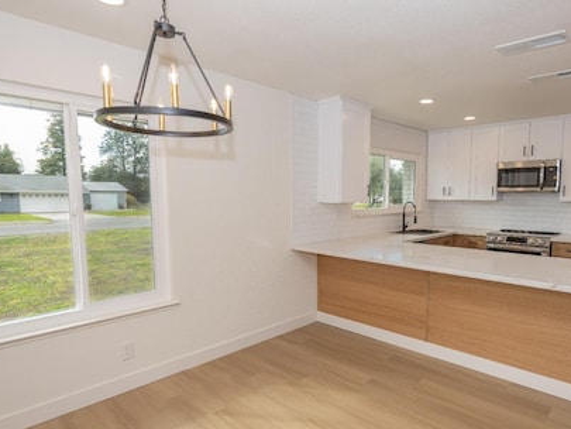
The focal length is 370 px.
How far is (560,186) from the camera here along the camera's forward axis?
4273 millimetres

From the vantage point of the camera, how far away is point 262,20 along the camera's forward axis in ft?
7.50

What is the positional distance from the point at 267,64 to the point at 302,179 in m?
1.32

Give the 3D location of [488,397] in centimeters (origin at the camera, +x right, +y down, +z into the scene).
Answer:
(149, 133, 248)

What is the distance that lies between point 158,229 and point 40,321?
0.95 metres

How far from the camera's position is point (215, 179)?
3299 mm

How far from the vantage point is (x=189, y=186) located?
3.15 m

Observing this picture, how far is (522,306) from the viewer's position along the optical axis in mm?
2609

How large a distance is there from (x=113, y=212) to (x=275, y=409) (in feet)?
6.02

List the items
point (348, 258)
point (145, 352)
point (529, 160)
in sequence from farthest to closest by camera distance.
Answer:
point (529, 160), point (348, 258), point (145, 352)

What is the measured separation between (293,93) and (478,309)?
2688 mm

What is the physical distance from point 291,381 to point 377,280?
53.0 inches

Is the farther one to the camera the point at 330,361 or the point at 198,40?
the point at 330,361

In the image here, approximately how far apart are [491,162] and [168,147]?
424 centimetres

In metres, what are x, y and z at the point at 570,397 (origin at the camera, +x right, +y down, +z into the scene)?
(2.04, 1.30, 2.35)

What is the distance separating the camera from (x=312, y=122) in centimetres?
406

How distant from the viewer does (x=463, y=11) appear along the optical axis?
6.65 feet

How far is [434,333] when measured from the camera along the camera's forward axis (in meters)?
3.16

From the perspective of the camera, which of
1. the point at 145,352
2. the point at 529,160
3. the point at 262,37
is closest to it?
the point at 262,37

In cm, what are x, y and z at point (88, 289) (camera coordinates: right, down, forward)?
(-137, 54, 278)

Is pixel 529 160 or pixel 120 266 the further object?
pixel 529 160

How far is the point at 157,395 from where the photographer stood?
278cm

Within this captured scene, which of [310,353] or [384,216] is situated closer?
[310,353]
